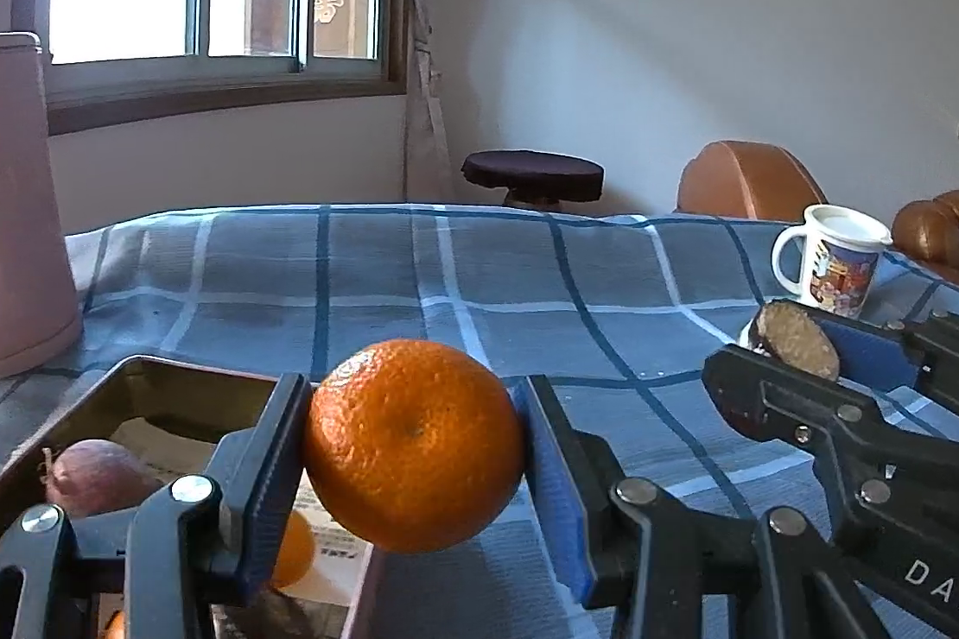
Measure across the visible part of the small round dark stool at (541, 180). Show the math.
Physical span ≈ 60.0 cm
Endpoints: (460, 170), (602, 189)
Span in pixels = √((602 - 460)² + (189 - 170)²) = 143 px
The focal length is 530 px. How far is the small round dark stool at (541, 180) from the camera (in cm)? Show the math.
Depth = focal length × physical span / span in pixels = 530 × 60.0 / 143 = 222.4 cm
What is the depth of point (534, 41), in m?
2.428
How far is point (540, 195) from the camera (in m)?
2.139
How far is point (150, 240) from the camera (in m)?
0.423
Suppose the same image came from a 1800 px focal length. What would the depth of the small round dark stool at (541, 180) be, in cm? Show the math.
Depth = focal length × physical span / span in pixels = 1800 × 60.0 / 143 = 755.2 cm
